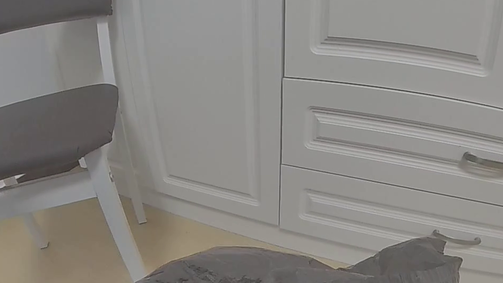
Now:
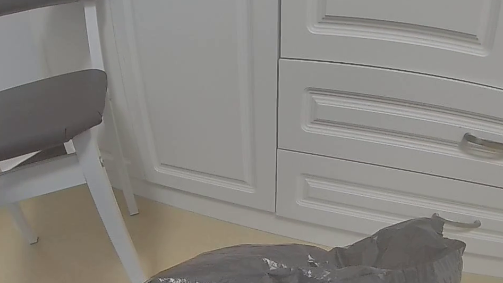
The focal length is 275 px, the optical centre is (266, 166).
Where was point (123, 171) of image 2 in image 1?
[132, 181]
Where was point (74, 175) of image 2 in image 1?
[85, 189]
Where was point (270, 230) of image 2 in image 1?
[274, 242]
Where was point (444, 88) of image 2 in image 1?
[444, 107]
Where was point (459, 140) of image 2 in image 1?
[459, 159]
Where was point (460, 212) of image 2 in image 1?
[461, 229]
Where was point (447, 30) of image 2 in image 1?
[447, 50]
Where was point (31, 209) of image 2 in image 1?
[42, 215]
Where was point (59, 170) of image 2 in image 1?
[71, 184]
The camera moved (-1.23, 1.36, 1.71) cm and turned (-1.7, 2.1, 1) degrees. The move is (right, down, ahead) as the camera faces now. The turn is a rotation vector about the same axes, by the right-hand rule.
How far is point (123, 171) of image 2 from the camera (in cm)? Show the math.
Same point in image 1: (132, 181)
Lens distortion: too large to triangulate
Estimated depth ~ 71.1 cm
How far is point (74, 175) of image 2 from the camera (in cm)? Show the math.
Same point in image 1: (85, 189)
Lens distortion: too large to triangulate
Estimated depth ~ 30.1 cm
